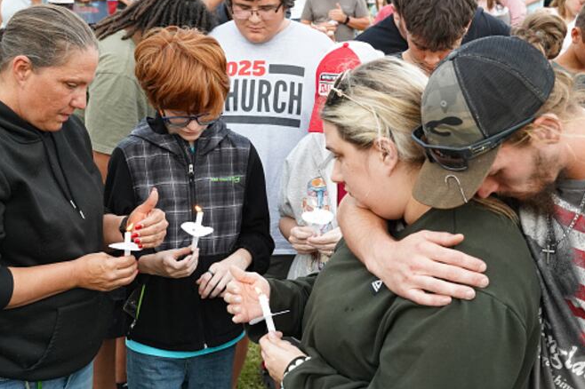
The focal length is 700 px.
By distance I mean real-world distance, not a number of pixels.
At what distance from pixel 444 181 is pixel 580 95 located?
40 centimetres

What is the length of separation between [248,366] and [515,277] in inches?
122

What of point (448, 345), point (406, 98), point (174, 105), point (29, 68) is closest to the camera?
point (448, 345)

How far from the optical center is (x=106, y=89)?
11.9ft

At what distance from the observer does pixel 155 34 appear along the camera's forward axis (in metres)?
2.77

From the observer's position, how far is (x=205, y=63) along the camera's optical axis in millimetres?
2635

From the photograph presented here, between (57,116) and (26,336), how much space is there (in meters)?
0.70

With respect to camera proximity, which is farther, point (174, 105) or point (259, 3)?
point (259, 3)

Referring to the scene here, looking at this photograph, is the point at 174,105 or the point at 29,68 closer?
the point at 29,68

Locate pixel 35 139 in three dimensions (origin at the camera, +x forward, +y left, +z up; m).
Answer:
(2.18, 0.81, 0.17)

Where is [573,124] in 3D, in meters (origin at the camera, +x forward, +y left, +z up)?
(1.57, -0.62, 0.15)

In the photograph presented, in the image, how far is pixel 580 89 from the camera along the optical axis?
167cm

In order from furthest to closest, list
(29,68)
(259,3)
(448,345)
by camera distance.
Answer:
(259,3)
(29,68)
(448,345)

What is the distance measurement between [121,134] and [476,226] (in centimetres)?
245

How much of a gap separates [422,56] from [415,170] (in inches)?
67.5

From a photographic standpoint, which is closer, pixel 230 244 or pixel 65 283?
pixel 65 283

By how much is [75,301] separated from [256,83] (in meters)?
1.64

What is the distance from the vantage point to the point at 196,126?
2.67 meters

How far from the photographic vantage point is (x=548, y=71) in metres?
1.48

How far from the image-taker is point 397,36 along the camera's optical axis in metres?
4.36

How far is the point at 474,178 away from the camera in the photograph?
4.90 feet

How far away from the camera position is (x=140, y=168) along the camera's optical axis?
2657mm

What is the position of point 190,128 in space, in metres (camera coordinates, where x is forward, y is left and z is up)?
(2.67, 0.39, 0.25)
